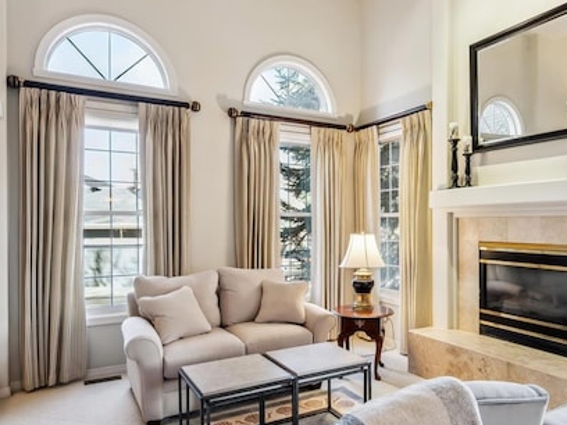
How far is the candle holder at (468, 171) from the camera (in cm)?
388.9
